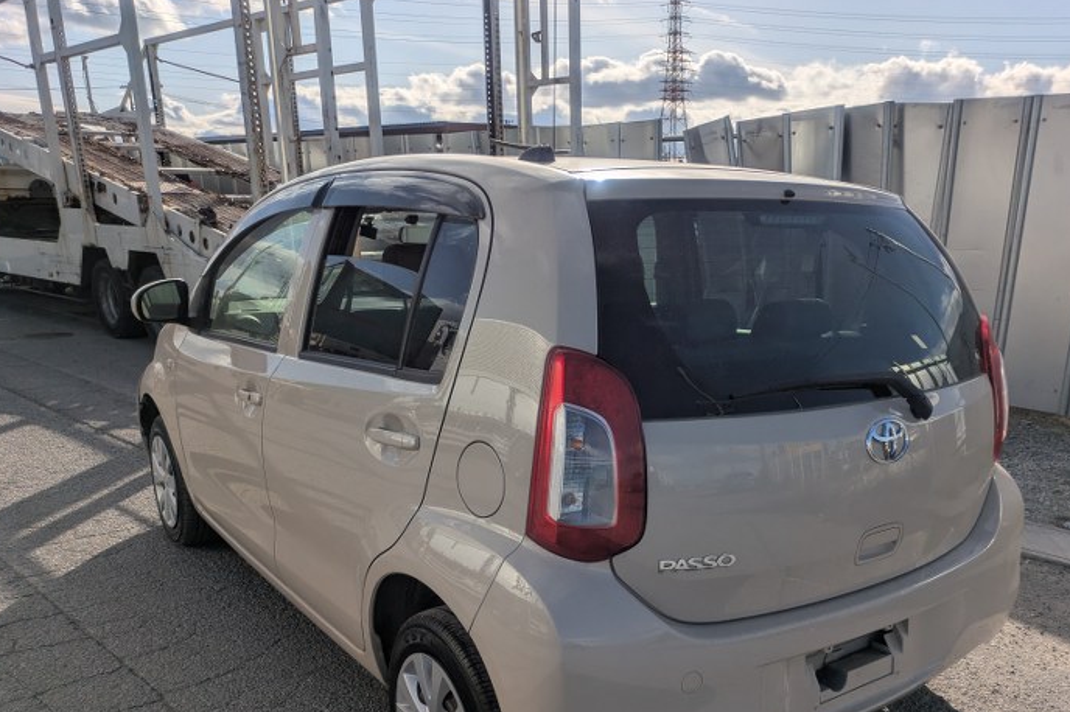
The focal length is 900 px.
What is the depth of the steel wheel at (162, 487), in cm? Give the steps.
Endpoints: (156, 426), (170, 535)
Physical size ≈ 46.5 cm
Apparent size = √((170 − 156)² + (535 − 426)²) = 110 px
Depth = focal length × physical size ÷ apparent size = 900 × 46.5 ÷ 110 = 380.5 cm
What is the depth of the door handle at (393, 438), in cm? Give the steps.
Endpoints: (367, 434), (419, 444)
Physical size ≈ 10.4 cm
Apparent size = √((419 − 367)² + (444 − 434)²) = 53 px
Depth = focal length × physical size ÷ apparent size = 900 × 10.4 ÷ 53 = 176.6 cm
